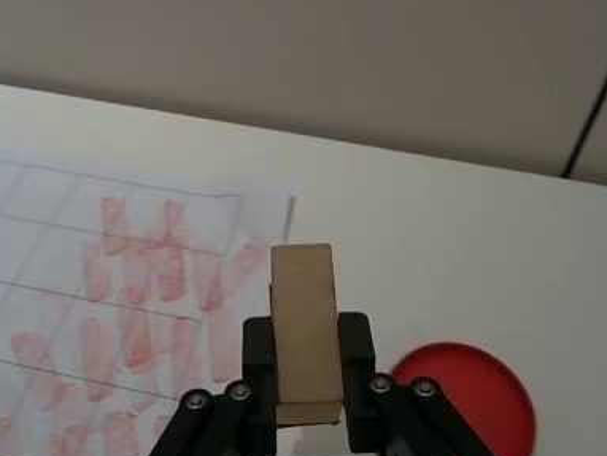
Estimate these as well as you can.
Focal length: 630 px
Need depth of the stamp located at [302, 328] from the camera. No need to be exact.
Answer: roughly 16 cm
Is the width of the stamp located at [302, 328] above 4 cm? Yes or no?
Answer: no
